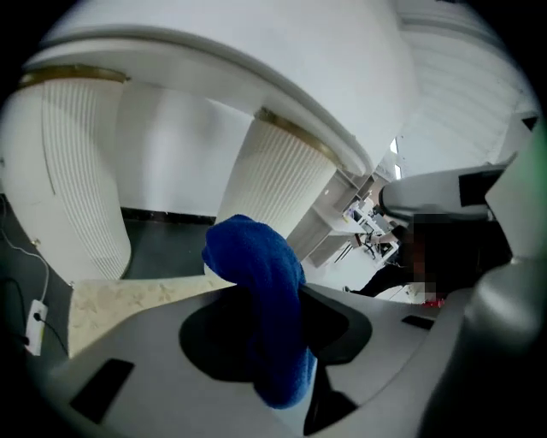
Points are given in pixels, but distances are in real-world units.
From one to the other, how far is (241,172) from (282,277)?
299 mm

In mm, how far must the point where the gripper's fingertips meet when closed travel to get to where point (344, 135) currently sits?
247

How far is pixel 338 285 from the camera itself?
145.7cm

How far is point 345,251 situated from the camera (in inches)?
73.32

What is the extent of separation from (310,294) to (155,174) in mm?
807

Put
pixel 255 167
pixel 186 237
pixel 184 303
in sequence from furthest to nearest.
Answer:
1. pixel 186 237
2. pixel 255 167
3. pixel 184 303

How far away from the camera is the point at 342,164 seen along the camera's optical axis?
0.311 meters

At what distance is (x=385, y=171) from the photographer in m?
3.644

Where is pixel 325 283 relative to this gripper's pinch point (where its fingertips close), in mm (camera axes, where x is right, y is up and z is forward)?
(616, -705, 1266)

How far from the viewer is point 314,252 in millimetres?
1562

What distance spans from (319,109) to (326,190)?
113.6 cm

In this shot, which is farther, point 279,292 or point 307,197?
point 307,197

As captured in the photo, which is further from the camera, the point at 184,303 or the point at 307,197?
the point at 307,197

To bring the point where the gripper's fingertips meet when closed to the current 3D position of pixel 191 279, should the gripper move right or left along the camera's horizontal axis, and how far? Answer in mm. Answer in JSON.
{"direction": "left", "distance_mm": 162}

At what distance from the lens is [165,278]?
19.26 inches

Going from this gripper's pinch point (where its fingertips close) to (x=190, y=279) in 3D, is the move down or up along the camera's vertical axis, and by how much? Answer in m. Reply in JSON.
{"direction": "down", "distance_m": 0.059}

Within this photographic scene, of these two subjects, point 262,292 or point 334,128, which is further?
point 334,128

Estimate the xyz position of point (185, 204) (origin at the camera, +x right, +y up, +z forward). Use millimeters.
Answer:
(-535, 91, 699)

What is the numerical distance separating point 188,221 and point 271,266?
0.884 m

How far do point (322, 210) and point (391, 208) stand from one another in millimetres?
986

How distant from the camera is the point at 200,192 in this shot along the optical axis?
695mm

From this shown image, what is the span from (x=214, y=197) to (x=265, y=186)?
578 mm

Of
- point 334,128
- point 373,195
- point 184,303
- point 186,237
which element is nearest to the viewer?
point 184,303

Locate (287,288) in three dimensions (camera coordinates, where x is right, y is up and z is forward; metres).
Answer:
(0.011, -0.050, 0.086)

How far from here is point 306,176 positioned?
0.952 ft

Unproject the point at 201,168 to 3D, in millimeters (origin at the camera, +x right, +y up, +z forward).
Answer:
(-380, 271, 612)

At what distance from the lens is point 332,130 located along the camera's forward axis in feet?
0.606
